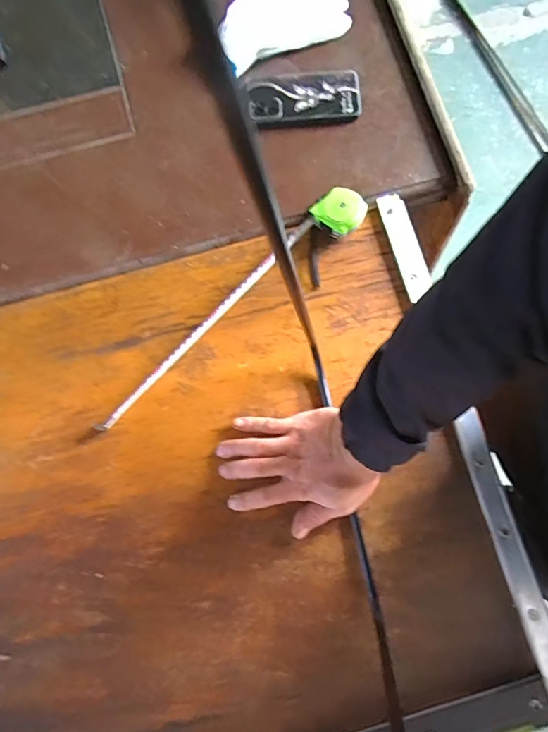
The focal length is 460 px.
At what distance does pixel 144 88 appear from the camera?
0.66m

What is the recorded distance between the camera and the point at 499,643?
524mm

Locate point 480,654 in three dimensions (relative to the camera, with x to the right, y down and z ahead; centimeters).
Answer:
(23.8, 33.2, 52.4)

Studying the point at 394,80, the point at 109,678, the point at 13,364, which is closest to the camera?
the point at 109,678

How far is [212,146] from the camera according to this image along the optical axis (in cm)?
63.4

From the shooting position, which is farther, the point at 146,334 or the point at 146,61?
the point at 146,61

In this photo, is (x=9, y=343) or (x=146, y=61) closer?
(x=9, y=343)

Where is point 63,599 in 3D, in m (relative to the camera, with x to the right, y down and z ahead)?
(-0.247, 0.273, 0.534)

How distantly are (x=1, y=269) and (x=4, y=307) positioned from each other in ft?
0.17

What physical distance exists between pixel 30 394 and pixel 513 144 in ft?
5.29

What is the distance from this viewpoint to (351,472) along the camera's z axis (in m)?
0.51

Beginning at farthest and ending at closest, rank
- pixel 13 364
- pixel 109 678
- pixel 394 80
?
pixel 394 80 > pixel 13 364 > pixel 109 678

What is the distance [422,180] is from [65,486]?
23.92 inches

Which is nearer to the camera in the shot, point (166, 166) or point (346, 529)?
point (346, 529)

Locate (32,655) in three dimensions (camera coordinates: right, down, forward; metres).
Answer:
(-0.278, 0.332, 0.523)

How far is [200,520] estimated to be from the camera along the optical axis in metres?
0.55

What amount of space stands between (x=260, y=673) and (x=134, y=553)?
19.9 centimetres

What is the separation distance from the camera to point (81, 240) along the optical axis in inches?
23.92

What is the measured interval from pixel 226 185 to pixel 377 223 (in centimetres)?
21.1

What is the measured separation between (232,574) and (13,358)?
0.39 m

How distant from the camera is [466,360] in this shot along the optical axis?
0.34 m

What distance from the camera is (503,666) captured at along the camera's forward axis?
0.52 m

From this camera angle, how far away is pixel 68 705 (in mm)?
513
